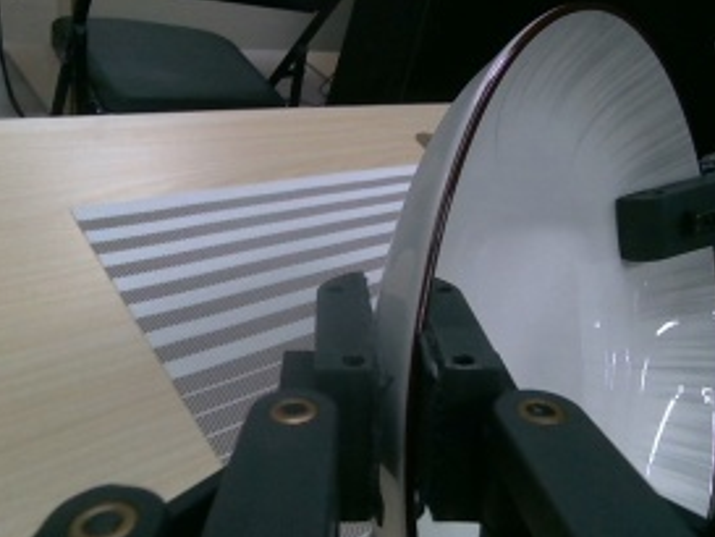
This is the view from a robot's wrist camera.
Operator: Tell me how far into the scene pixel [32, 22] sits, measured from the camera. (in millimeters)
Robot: 1351 millimeters or so.
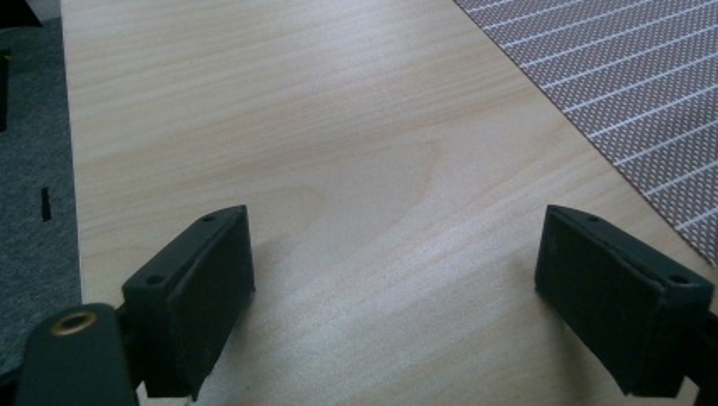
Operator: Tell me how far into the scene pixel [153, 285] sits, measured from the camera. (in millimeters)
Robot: 58 millimeters or so.
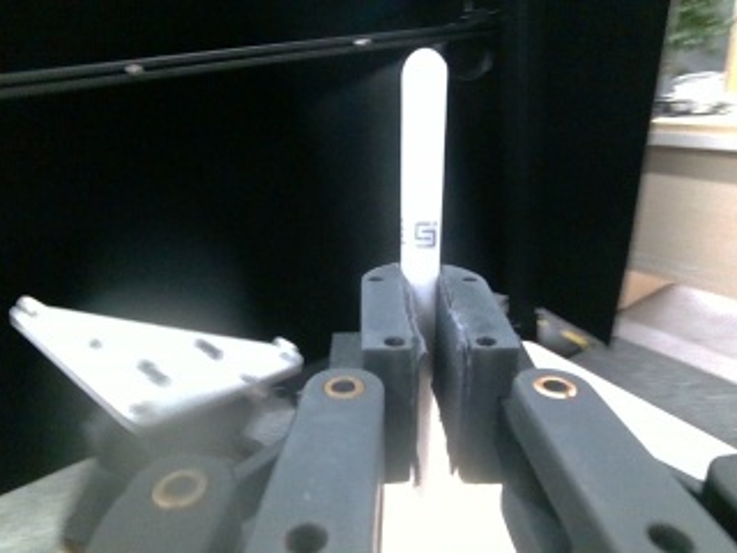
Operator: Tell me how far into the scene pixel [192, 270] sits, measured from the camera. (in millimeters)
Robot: 1226 millimeters or so.
